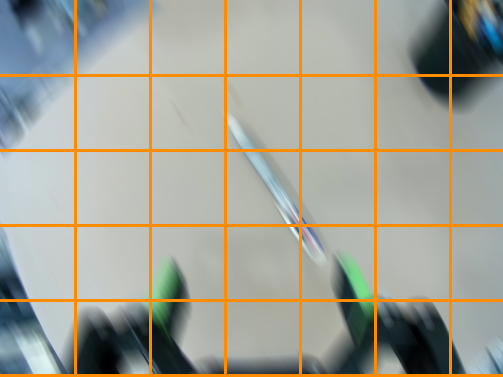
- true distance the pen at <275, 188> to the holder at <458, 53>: 8 inches.
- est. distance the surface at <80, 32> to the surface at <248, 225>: 72 inches.
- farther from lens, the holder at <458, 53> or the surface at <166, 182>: The surface at <166, 182>.
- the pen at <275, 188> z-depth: 9 inches.
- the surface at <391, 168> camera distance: 9 inches.
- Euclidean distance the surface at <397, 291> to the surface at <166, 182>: 9 inches.
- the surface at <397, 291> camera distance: 9 inches.
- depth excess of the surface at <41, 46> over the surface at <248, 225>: 44 inches.
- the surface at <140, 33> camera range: 11 inches.
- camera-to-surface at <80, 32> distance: 52 inches.
